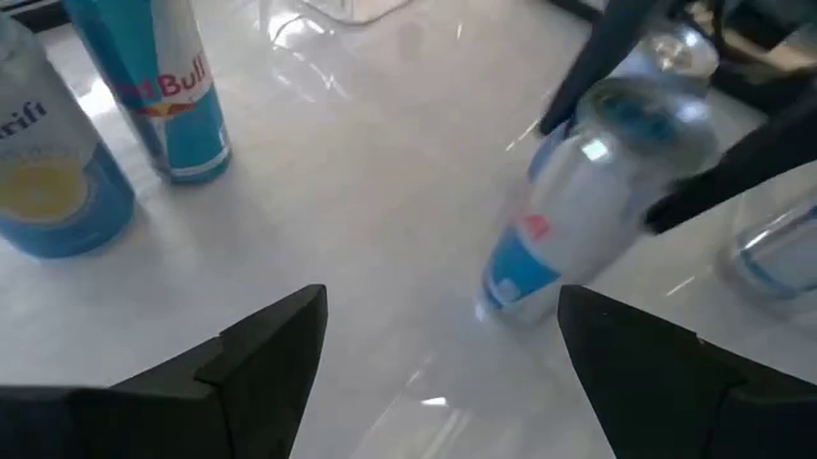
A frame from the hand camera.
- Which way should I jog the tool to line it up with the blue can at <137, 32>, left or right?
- Easy: left.
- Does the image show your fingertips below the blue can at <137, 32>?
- Yes.
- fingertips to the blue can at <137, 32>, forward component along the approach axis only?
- Roughly 4.2 inches ahead of the tips.
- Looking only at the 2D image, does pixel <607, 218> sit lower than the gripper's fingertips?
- No.
